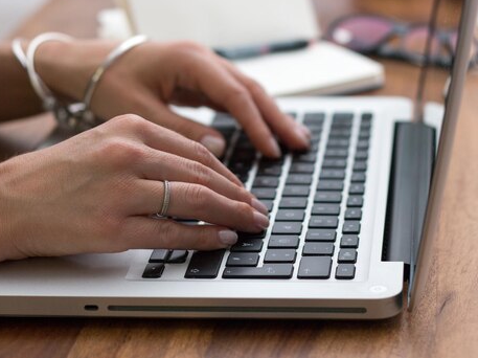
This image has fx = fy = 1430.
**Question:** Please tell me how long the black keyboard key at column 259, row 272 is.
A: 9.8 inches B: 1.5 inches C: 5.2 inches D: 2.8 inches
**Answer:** B: 1.5 inches

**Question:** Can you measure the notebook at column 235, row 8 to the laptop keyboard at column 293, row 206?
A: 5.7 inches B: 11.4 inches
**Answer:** B: 11.4 inches

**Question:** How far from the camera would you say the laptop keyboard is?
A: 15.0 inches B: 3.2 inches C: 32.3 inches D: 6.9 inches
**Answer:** C: 32.3 inches

